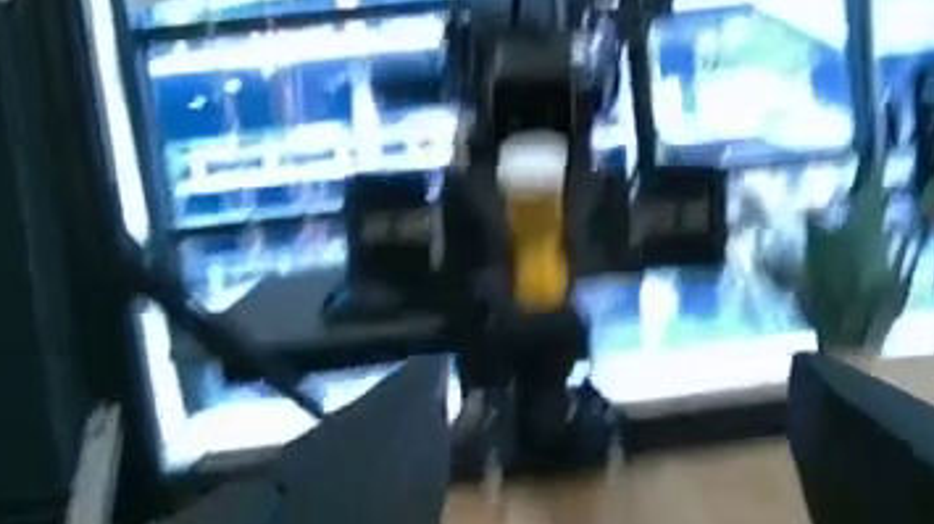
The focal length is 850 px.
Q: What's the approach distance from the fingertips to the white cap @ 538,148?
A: 32.1 cm.
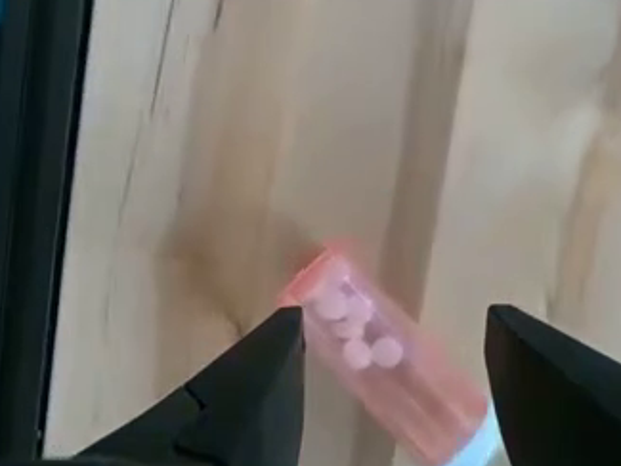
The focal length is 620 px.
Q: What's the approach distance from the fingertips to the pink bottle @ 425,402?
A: 4.0 cm.
